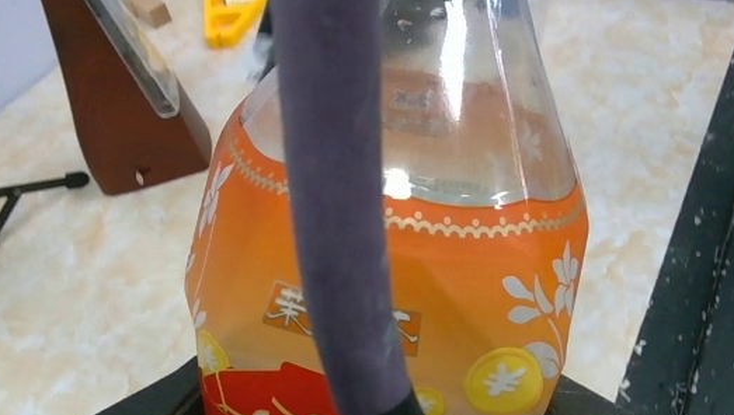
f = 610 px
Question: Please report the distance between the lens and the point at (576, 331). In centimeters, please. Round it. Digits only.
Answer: 42

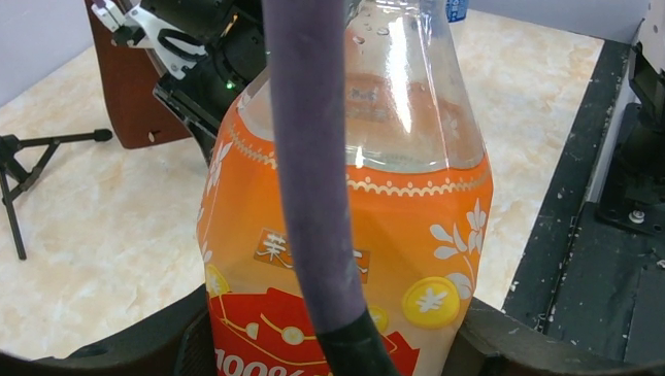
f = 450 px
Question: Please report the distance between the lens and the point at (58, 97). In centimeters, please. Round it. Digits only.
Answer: 64

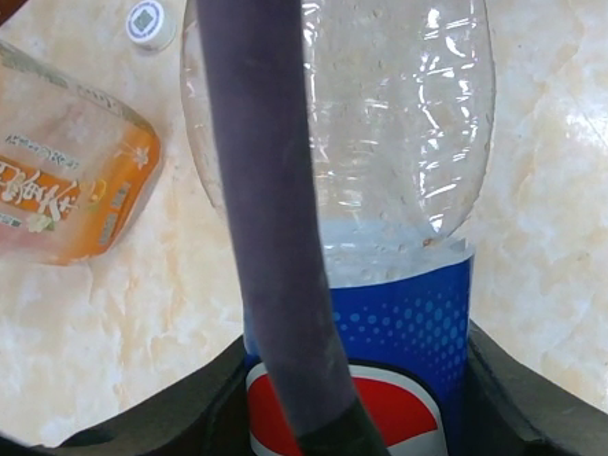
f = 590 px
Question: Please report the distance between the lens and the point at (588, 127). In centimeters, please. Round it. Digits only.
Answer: 27

